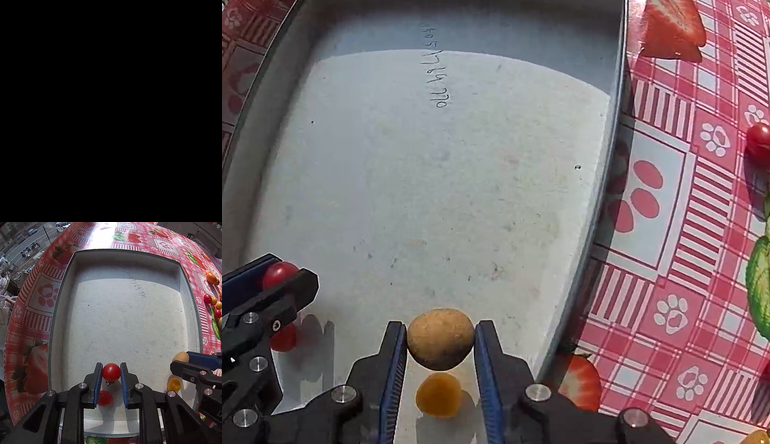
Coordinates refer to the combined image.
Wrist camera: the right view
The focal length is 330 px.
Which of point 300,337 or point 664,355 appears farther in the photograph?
point 300,337

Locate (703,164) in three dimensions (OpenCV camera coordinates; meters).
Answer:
(0.106, -0.030, 0.140)

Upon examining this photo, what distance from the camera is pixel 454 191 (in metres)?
0.153

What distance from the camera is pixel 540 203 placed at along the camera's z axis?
0.147m

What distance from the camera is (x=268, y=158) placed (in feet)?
0.580

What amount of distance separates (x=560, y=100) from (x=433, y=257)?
0.321ft

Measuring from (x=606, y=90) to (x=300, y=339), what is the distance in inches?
8.47

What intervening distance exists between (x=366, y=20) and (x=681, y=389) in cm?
28.0

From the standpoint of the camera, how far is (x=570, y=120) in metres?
0.149

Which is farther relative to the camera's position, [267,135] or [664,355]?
[267,135]

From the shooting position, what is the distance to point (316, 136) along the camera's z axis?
0.561ft

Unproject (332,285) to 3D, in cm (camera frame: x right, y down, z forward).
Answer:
(-8.7, 3.4, 15.8)

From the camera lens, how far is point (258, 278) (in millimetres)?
132

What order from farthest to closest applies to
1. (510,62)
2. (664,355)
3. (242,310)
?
1. (510,62)
2. (664,355)
3. (242,310)

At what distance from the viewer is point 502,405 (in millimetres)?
73

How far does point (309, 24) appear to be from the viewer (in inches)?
6.77

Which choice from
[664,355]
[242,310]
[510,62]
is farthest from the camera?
[510,62]

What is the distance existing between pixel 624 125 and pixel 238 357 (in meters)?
0.191

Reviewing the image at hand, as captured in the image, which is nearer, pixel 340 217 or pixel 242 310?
pixel 242 310

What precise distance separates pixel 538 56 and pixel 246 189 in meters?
0.193

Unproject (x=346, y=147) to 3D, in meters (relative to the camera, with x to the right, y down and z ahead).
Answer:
(-0.081, -0.043, 0.166)

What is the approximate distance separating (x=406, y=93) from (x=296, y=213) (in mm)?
95

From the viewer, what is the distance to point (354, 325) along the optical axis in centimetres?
15.4
